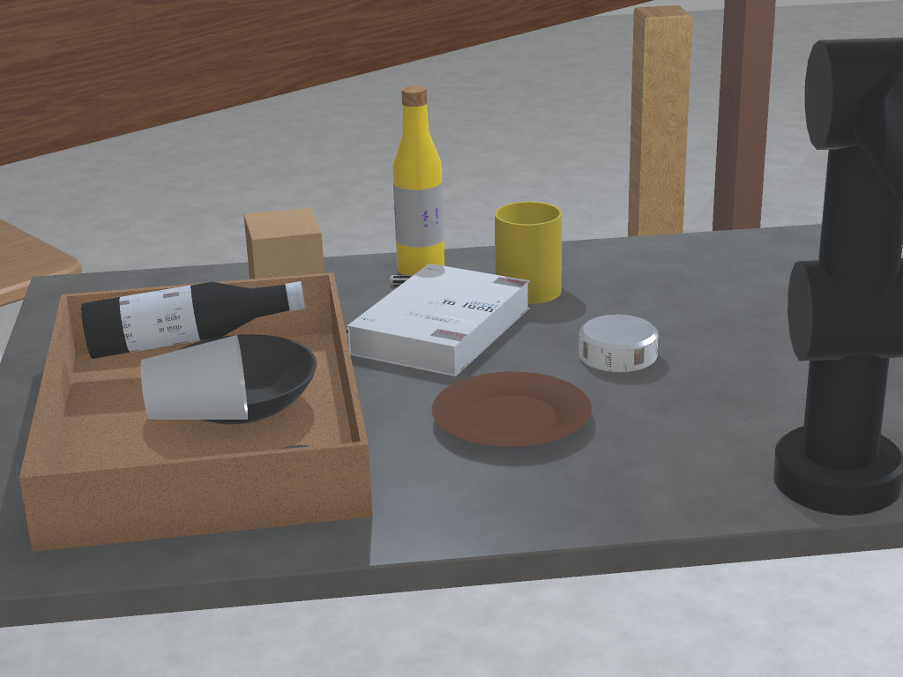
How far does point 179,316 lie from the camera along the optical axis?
1.537 m

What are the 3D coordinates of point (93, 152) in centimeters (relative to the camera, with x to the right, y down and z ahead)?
(-111.7, -58.1, 456.8)

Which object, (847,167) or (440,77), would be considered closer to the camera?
(847,167)

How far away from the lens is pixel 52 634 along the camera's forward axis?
2.317m

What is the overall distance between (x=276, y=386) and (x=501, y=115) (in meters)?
3.383

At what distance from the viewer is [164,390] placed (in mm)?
1358

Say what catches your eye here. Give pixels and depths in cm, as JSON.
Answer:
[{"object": "plate", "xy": [511, 409], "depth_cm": 149.3}, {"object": "book", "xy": [438, 319], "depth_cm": 162.0}]

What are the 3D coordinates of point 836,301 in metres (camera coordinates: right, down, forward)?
(0.324, -0.031, 1.234)

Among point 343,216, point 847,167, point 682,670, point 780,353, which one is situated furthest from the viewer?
point 343,216

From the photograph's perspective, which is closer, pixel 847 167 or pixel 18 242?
pixel 847 167

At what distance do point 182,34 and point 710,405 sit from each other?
361.4 centimetres

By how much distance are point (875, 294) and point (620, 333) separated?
386 mm

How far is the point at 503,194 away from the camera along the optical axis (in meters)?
4.118

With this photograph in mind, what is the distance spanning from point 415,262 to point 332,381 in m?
0.299

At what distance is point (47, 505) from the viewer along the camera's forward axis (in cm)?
126.8

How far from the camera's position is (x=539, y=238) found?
1.705 metres

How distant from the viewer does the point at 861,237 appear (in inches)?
47.77

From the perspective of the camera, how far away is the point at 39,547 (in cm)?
128.5
